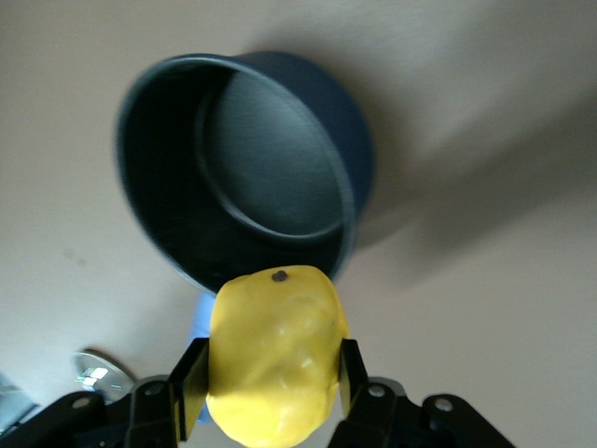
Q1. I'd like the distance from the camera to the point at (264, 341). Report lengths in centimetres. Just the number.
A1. 13.0

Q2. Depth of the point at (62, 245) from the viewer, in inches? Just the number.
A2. 18.6

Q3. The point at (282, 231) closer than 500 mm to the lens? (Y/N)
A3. Y

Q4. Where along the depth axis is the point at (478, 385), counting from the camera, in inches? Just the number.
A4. 12.3

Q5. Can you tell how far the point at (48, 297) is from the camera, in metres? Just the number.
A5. 0.559

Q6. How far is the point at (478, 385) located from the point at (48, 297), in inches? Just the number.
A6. 23.8

